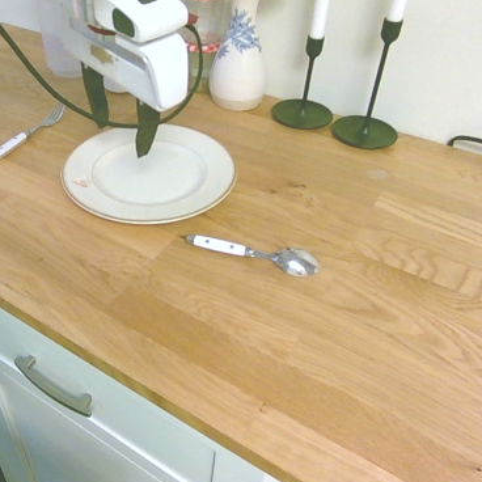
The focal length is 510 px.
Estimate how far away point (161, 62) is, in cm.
50.9
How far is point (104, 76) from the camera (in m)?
0.647
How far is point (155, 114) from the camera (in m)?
0.599
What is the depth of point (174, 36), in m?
0.520
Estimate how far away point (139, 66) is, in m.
0.542
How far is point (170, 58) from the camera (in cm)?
51.4
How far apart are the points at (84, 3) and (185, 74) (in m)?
0.123
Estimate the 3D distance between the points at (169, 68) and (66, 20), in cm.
17.9
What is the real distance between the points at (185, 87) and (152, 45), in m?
0.060
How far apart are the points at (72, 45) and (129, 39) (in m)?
0.143
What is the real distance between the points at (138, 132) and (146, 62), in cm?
10.7
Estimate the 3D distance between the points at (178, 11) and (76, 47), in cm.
17.1
